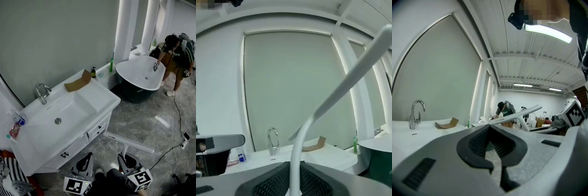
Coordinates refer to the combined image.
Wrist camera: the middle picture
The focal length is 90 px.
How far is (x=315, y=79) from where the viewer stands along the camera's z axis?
49.37 inches

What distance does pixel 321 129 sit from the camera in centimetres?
109.2

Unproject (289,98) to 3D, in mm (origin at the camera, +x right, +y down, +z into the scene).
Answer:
(-62, 3, 1111)

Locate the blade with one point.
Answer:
(359, 69)

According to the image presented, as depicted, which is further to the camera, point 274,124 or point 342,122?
point 342,122

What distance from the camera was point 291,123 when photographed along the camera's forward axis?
103.6 cm

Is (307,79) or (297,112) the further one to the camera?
(307,79)

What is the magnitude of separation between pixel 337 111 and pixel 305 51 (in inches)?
41.53

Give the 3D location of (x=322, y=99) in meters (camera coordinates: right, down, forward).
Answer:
(0.402, 0.021, 1.199)

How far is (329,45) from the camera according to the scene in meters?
1.51

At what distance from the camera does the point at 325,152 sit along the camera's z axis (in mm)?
584

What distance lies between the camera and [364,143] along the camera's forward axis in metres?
0.76

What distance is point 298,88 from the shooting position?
3.840 feet

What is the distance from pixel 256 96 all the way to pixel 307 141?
0.79m

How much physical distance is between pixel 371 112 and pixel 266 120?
1560 millimetres

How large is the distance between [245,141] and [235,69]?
79.4 cm

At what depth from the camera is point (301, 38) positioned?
4.639 feet
